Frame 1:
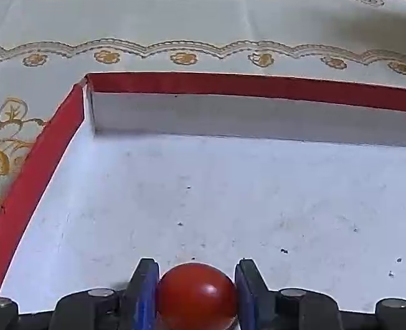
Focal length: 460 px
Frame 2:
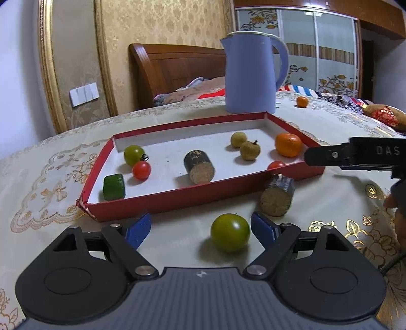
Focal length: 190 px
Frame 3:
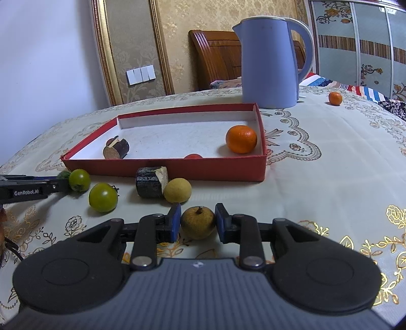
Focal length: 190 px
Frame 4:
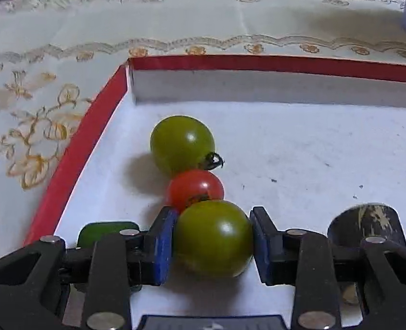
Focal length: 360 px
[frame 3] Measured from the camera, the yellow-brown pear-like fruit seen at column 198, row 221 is 0.124 m away.
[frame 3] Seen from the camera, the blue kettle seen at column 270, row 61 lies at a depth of 0.373 m.
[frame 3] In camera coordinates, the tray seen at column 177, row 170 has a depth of 0.215 m.
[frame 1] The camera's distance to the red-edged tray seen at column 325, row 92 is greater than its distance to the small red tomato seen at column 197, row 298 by 0.094 m.
